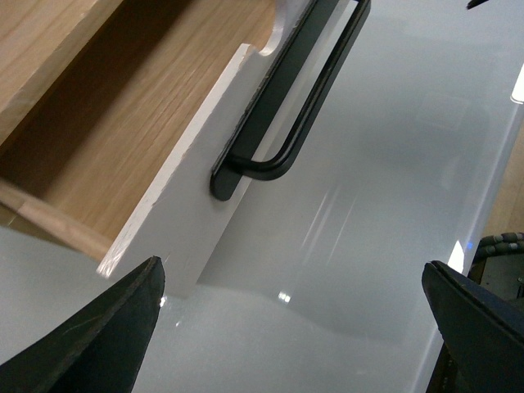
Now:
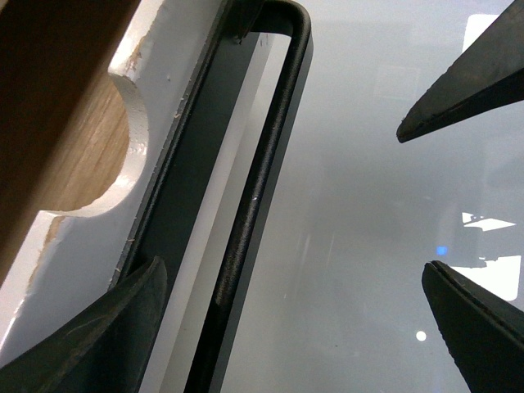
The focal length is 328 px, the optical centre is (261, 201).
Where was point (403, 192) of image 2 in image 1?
[373, 130]
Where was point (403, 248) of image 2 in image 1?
[364, 163]
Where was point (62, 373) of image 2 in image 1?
on the gripper
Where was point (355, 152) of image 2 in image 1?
[347, 101]
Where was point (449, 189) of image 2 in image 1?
[405, 131]
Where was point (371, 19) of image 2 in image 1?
[382, 14]
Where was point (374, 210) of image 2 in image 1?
[351, 139]
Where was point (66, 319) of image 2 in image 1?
on the gripper
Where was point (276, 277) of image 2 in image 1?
hidden
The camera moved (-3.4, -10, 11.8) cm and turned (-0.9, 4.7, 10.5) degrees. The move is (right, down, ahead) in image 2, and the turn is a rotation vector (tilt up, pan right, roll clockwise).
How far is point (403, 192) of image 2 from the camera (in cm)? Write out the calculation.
Match in image 1: (373, 130)
Lens distortion: small
Without the rotation = (373, 130) rotated by (0.9, -4.7, -10.5) degrees = (329, 110)
Parallax in y = 110 − 192 = -82 px
Pixels from centre = 110 − 201 = -91 px
Depth = (focal length × move down − pixels from centre × move ahead) / parallax = (328 × (-10) − (-91) × 11.8) / (-82) = (-3280 − (-1073.8)) / (-82) = -2206.2 / (-82) = 26.9 cm
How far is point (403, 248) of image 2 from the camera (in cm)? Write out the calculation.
Match in image 1: (364, 163)
Lens distortion: small
Without the rotation = (364, 163) rotated by (0.9, -4.7, -10.5) degrees = (327, 143)
Parallax in y = 143 − 248 = -105 px
Pixels from centre = 143 − 201 = -58 px
Depth = (focal length × move down − pixels from centre × move ahead) / parallax = (328 × (-10) − (-58) × 11.8) / (-105) = (-3280 − (-684.4)) / (-105) = -2595.6 / (-105) = 24.7 cm
